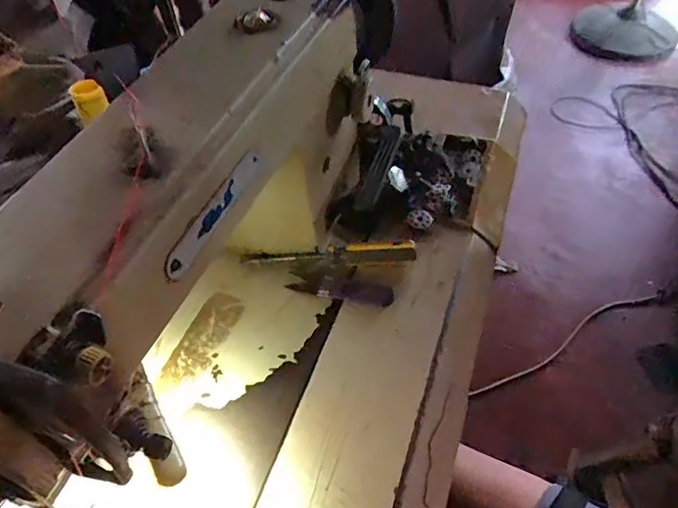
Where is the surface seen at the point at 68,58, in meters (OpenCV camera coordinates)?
(-0.689, -0.499, 1.329)

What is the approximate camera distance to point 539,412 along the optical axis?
1.250 metres

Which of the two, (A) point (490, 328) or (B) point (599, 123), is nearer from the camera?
(A) point (490, 328)

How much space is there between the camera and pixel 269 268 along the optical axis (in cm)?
50.9

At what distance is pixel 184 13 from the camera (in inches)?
26.92

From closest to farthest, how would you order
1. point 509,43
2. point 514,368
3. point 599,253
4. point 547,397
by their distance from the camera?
point 547,397 < point 514,368 < point 599,253 < point 509,43

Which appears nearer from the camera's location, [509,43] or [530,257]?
[530,257]

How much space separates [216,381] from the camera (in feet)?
1.437

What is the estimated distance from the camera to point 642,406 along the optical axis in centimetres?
124.3

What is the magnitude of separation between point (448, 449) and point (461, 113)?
478 mm

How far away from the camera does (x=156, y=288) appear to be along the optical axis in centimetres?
28.1

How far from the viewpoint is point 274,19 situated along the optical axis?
0.387m

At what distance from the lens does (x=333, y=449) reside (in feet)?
1.309

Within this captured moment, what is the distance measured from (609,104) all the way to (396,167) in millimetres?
1797

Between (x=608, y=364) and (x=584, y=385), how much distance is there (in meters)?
0.080

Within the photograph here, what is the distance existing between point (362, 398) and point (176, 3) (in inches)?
22.10

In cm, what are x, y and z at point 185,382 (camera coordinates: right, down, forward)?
(-12.9, 10.8, 43.8)

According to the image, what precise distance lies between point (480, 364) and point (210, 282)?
106.2 centimetres

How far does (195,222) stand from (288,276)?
215 mm

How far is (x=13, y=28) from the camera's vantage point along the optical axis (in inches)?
50.81

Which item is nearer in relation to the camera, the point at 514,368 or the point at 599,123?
the point at 514,368

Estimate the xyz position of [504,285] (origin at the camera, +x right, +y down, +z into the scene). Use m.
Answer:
(0.451, 0.085, 1.425)

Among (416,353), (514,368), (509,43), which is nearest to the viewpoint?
(416,353)
